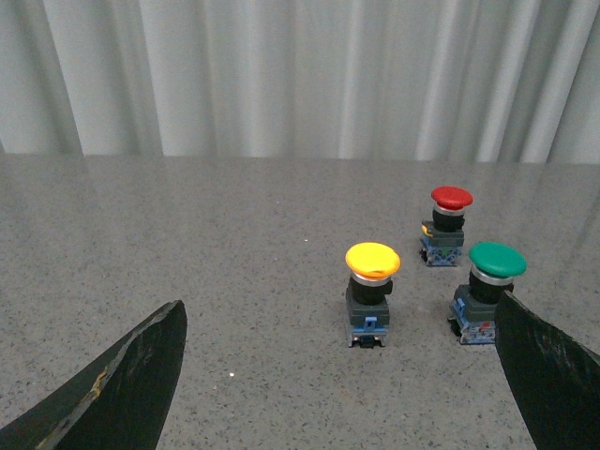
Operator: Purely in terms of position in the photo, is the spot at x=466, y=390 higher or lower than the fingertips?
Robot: In the photo, the spot at x=466, y=390 appears lower than the fingertips.
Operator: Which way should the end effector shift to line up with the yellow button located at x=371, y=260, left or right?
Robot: It's right for the yellow button located at x=371, y=260.
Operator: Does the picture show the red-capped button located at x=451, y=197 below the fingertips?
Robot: No.
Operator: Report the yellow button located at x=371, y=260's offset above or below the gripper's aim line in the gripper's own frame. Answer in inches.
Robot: It's 3.3 inches down.
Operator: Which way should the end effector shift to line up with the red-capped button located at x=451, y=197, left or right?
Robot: It's right for the red-capped button located at x=451, y=197.
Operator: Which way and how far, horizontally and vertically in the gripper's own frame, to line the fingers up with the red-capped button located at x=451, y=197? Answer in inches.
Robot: It's 5.3 inches right and 3.3 inches down.
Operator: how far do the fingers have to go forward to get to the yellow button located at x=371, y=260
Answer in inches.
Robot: Still 5.5 inches.
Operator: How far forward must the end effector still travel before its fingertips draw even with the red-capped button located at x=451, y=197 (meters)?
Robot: The red-capped button located at x=451, y=197 is 0.246 meters ahead.
